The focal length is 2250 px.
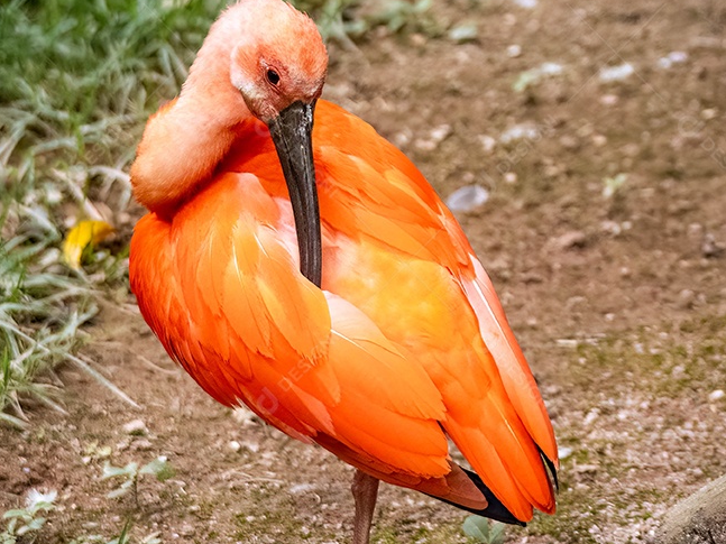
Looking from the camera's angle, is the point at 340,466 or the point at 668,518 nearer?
the point at 668,518

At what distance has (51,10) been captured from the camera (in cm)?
959

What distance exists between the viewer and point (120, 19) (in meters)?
9.58

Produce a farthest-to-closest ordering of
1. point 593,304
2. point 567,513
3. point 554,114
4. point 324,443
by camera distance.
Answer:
point 554,114
point 593,304
point 567,513
point 324,443

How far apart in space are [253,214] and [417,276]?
0.45 meters

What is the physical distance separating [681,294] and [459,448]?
3064mm

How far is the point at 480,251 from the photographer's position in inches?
328

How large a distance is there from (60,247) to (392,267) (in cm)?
317

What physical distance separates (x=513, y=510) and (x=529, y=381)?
0.48m

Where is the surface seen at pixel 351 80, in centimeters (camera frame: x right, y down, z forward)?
(-5, -85, 993)

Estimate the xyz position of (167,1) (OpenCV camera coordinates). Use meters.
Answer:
(-0.86, -1.19, 9.92)

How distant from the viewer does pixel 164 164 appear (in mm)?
5623

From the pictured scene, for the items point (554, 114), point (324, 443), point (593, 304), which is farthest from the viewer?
point (554, 114)

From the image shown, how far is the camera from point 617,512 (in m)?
6.22

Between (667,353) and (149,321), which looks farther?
(667,353)

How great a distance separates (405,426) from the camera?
484cm

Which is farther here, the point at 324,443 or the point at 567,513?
the point at 567,513

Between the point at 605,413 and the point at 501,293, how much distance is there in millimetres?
1120

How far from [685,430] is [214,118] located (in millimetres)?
1949

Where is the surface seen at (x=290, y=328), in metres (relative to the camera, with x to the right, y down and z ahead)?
(-0.16, 0.12, 4.97)

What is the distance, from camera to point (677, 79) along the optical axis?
9.61m

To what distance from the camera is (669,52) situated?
32.5ft

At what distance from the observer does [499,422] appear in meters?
4.93
